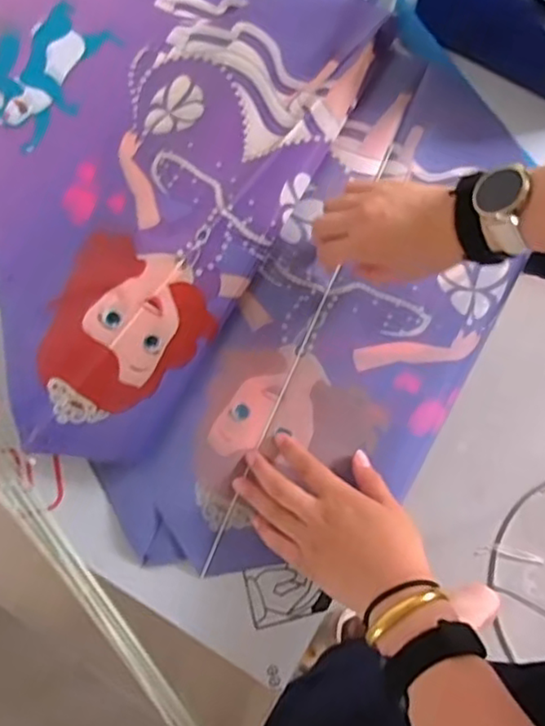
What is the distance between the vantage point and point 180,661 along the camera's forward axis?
0.56m

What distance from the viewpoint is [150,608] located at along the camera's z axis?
0.57 metres

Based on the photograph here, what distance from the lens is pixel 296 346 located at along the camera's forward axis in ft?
1.93

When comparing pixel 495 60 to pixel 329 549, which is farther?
pixel 495 60

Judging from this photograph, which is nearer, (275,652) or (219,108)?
(275,652)

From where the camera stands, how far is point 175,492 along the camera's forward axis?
22.45 inches

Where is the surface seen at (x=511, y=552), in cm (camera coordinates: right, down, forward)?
(36.5, 28.2, 98.2)

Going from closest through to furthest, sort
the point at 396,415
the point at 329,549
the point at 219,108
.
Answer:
the point at 329,549
the point at 396,415
the point at 219,108

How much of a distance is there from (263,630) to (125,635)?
114 millimetres

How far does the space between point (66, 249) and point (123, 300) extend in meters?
0.09

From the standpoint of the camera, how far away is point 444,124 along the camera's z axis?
24.08 inches

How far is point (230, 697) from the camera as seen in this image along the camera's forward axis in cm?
54.9

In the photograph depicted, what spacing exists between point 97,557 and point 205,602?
3.90 inches

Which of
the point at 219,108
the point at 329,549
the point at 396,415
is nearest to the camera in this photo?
the point at 329,549

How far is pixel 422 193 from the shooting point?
495 millimetres

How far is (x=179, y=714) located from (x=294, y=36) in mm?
618

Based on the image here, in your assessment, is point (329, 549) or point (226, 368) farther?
point (226, 368)

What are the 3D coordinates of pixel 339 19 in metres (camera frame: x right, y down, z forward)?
(0.069, -0.347, 0.623)

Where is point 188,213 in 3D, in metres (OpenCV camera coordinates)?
(-0.075, -0.140, 0.594)

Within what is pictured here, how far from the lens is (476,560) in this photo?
98.3cm

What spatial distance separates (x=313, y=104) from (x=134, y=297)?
0.25 metres

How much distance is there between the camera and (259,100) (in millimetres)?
613

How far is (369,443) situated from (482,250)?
19.3 centimetres
